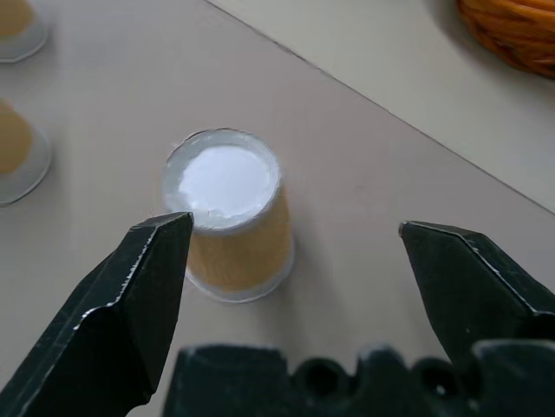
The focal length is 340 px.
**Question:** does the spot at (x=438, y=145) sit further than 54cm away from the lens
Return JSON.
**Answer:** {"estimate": false}

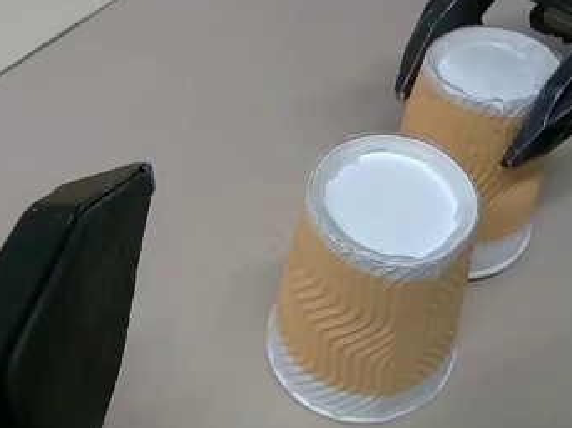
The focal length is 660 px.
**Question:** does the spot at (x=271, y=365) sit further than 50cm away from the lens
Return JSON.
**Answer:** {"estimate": false}

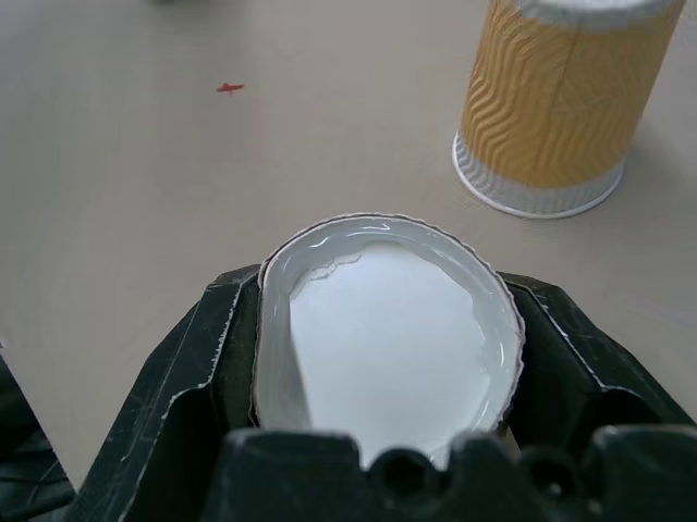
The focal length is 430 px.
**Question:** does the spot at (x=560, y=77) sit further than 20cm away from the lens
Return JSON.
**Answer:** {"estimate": false}

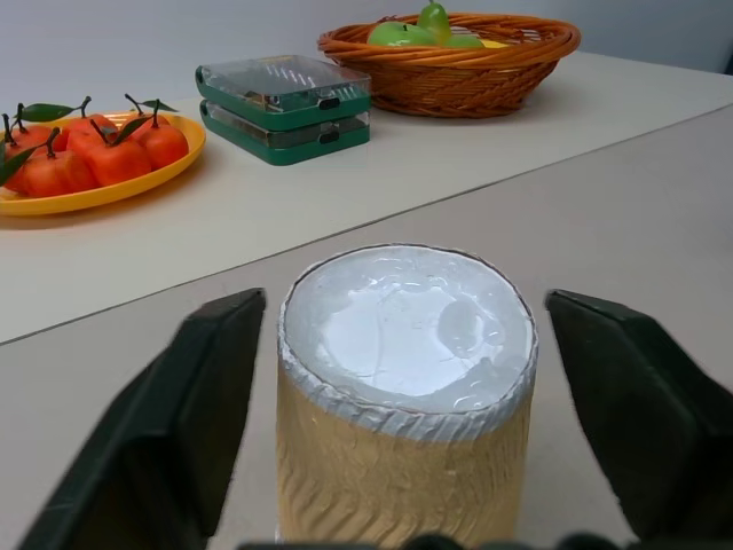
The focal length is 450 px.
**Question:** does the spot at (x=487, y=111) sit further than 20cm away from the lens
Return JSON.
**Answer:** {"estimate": true}

